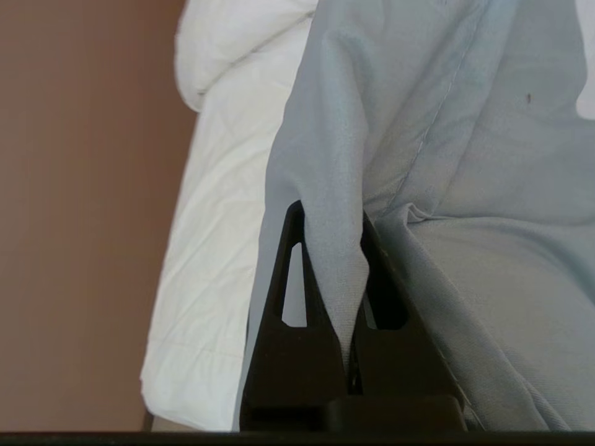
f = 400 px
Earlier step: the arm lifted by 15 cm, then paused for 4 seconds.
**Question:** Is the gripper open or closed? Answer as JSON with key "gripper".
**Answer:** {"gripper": "closed"}

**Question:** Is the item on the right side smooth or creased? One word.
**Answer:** Creased

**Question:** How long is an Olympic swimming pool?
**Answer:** 50 metres

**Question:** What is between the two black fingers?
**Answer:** It is a fold of grey-blue fabric.

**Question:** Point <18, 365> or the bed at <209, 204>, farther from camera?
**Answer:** point <18, 365>

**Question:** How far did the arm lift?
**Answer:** 15 cm

